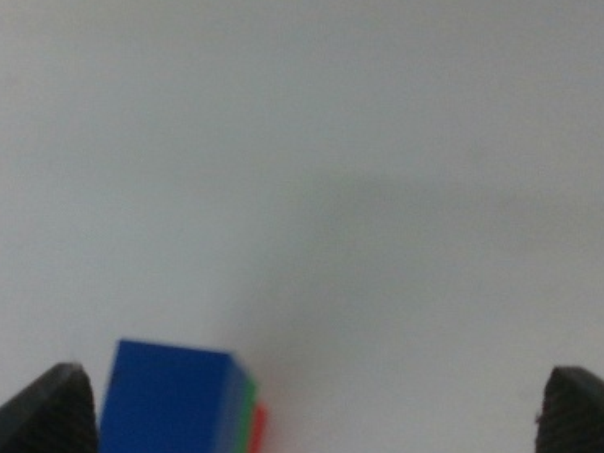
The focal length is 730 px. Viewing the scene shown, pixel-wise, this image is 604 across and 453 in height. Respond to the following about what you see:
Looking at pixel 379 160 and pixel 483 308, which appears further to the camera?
pixel 379 160

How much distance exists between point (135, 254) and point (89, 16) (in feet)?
0.672

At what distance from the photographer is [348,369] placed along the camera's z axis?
44.7 cm

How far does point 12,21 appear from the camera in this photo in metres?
0.561

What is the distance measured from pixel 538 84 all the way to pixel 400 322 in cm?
20.0

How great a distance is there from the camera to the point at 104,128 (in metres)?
0.522

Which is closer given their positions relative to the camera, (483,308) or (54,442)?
(54,442)

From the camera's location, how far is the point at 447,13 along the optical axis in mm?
548

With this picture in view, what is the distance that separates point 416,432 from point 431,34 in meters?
0.285

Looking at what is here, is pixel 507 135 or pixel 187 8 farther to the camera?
pixel 187 8

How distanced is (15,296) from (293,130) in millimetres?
219

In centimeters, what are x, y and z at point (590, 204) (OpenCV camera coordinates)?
(18.5, -1.4, 48.3)

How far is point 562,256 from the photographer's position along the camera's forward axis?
1.544 feet

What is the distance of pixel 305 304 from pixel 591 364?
0.173 m

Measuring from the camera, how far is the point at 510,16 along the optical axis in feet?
1.786

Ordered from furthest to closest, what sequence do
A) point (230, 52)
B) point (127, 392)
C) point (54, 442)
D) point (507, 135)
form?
point (230, 52), point (507, 135), point (127, 392), point (54, 442)

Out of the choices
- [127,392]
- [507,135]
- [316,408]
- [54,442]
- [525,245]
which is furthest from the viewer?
[507,135]

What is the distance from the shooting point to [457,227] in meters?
0.481

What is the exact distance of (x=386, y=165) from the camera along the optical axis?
0.502m

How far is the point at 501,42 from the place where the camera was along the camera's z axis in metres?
0.536

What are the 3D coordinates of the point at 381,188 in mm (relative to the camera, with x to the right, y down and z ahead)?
(53, -26, 495)

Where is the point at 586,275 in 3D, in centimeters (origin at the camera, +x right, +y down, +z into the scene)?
(17.6, 3.1, 46.5)

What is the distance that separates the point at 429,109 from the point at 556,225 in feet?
0.382
